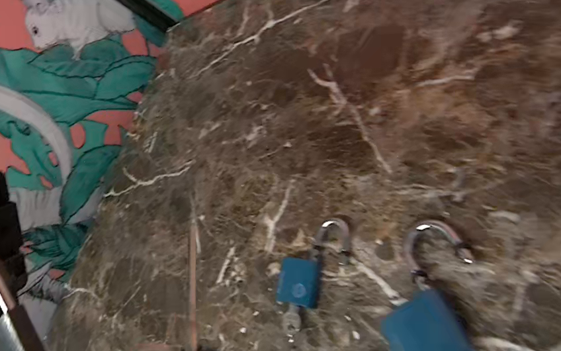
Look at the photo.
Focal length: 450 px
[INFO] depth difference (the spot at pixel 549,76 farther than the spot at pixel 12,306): 16.5 centimeters
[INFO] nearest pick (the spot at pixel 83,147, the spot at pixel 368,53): The spot at pixel 368,53
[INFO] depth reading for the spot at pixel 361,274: 36.6 centimeters
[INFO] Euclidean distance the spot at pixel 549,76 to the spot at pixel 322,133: 18.2 centimeters
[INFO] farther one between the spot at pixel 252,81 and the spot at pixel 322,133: The spot at pixel 252,81
